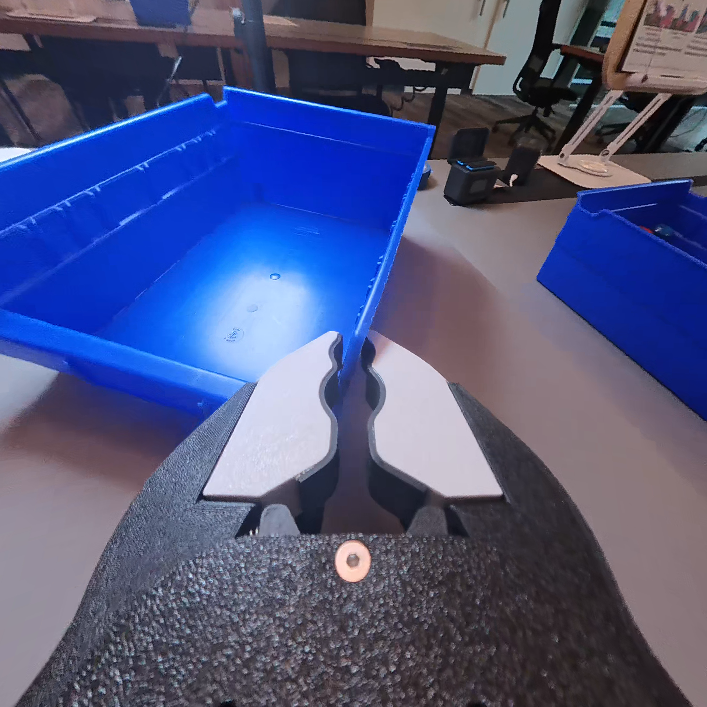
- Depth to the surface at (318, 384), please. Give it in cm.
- 9.5 cm
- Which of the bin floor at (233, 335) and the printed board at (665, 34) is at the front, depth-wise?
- The bin floor
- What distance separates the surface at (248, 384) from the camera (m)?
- 0.095 m
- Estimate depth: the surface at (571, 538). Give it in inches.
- 2.2 in
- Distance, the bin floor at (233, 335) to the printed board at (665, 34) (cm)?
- 80.9 cm
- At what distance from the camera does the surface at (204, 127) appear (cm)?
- 27.8 cm
